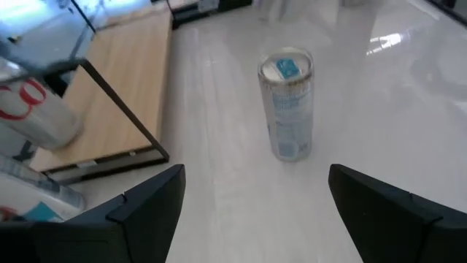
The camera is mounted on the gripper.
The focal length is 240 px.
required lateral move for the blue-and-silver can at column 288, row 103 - right
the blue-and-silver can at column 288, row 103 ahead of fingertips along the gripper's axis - 12.2 centimeters
